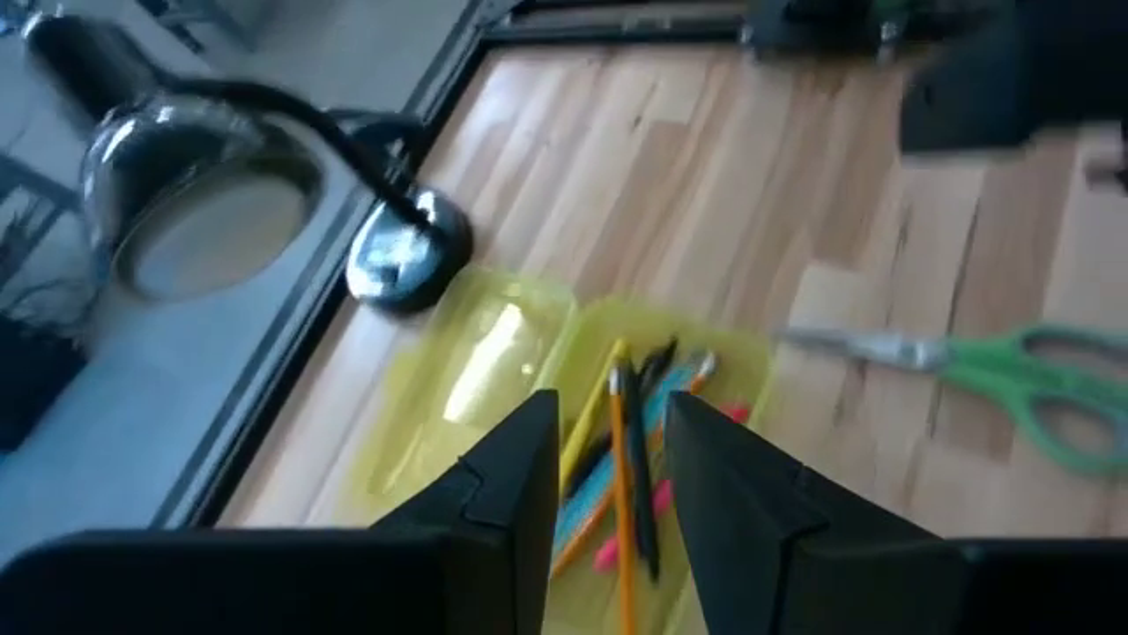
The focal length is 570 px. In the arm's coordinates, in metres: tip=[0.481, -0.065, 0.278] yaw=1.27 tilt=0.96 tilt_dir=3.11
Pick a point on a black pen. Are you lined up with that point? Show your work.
Black pen: pixel (631, 394)
Spot straight below the gripper: (757, 591)
Offset right in the picture ≈ -0.061 m
Offset up in the picture ≈ 0.125 m
Picture right, in the arm's axes = (cos(yaw), sin(yaw)) = (cos(1.27), sin(1.27)) = (0.296, 0.955)
Picture up, in the arm's axes = (-sin(yaw), cos(yaw)) = (-0.955, 0.296)
Move = offset right × picture right + offset up × picture up = -0.061 × (0.296, 0.955) + 0.125 × (-0.955, 0.296) = (-0.137, -0.021) m
Target = tip + move = (0.481, -0.065) + (-0.137, -0.021) = (0.344, -0.086) m
Distance to move = √((-0.137)² + (-0.021)²) = 0.139 m
Lined up (within 0.02 m)? 0.139 ≥ 0.02, so no
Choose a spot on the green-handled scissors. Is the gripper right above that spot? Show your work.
Green-handled scissors: pixel (993, 367)
Spot straight below the gripper: (757, 591)
Offset right in the picture ≈ 0.150 m
Offset up in the picture ≈ 0.105 m
Picture right, in the arm's axes = (cos(yaw), sin(yaw)) = (cos(1.27), sin(1.27)) = (0.296, 0.955)
Picture up, in the arm's axes = (-sin(yaw), cos(yaw)) = (-0.955, 0.296)
Move = offset right × picture right + offset up × picture up = 0.150 × (0.296, 0.955) + 0.105 × (-0.955, 0.296) = (-0.056, 0.174) m
Target = tip + move = (0.481, -0.065) + (-0.056, 0.174) = (0.425, 0.109) m
Distance to move = √((-0.056)² + 0.174²) = 0.183 m
Lined up (within 0.02 m)? 0.183 ≥ 0.02, so no
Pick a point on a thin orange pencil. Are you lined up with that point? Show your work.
Thin orange pencil: pixel (624, 531)
Spot straight below the gripper: (757, 591)
Offset right in the picture ≈ -0.074 m
Offset up in the picture ≈ 0.037 m
Picture right, in the arm's axes = (cos(yaw), sin(yaw)) = (cos(1.27), sin(1.27)) = (0.296, 0.955)
Picture up, in the arm's axes = (-sin(yaw), cos(yaw)) = (-0.955, 0.296)
Move = offset right × picture right + offset up × picture up = -0.074 × (0.296, 0.955) + 0.037 × (-0.955, 0.296) = (-0.057, -0.060) m
Target = tip + move = (0.481, -0.065) + (-0.057, -0.060) = (0.424, -0.125) m
Distance to move = √((-0.057)² + (-0.060)²) = 0.083 m
Lined up (within 0.02 m)? 0.083 ≥ 0.02, so no
